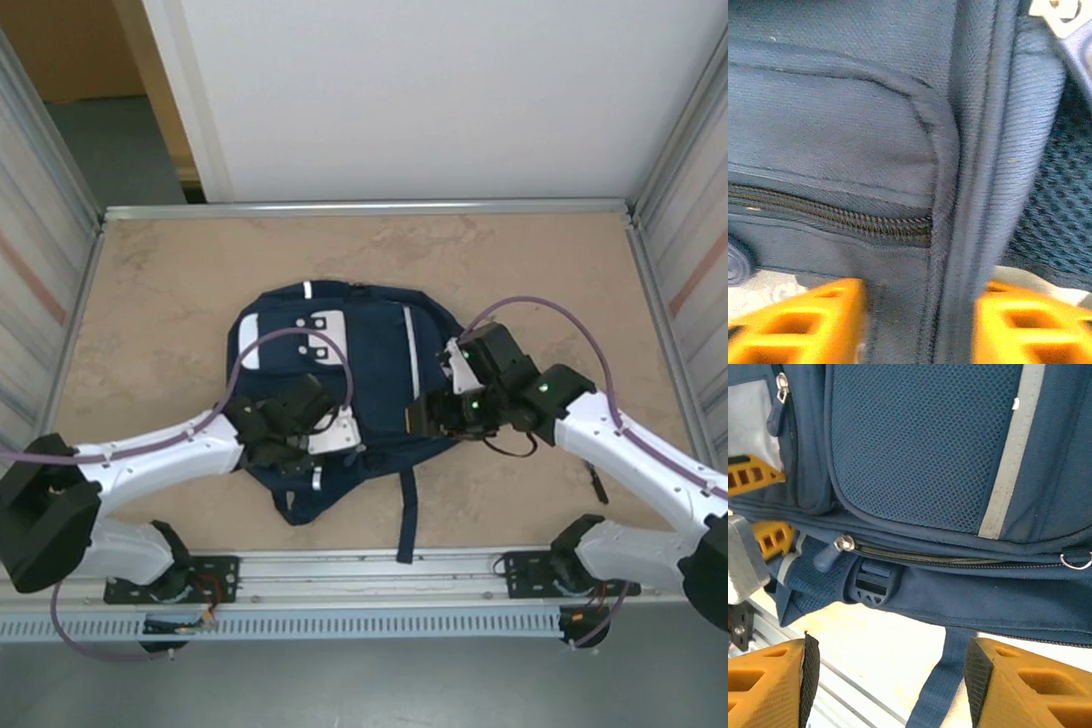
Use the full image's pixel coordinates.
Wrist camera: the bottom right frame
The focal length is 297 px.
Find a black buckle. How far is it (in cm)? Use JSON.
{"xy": [873, 580], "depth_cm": 21.0}
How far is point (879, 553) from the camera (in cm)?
19.6
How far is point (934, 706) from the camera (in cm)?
24.1
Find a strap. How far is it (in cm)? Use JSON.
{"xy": [940, 690], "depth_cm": 23.6}
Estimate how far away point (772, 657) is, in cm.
7.6
